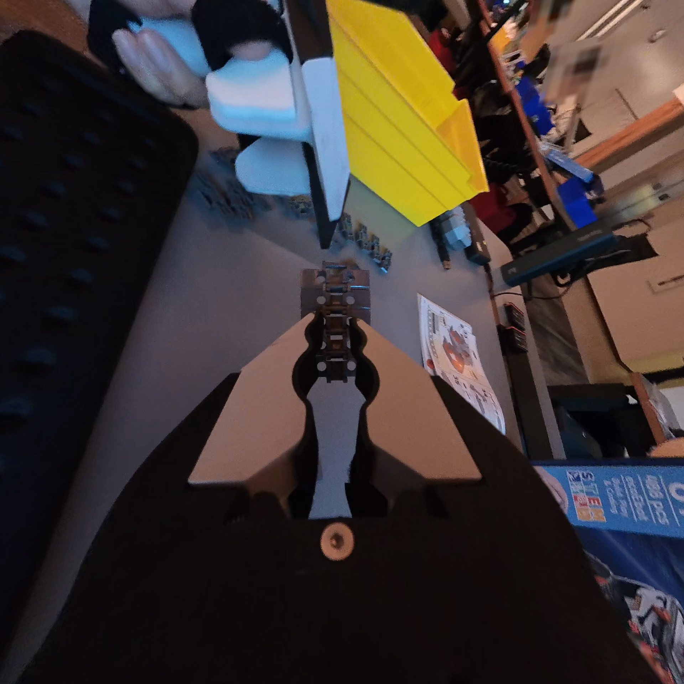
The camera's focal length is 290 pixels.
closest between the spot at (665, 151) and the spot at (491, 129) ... The spot at (491, 129).
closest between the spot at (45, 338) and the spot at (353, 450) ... The spot at (45, 338).
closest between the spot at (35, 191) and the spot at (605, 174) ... The spot at (35, 191).
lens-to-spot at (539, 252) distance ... 576 mm.
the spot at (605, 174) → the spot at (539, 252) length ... 6299 mm.
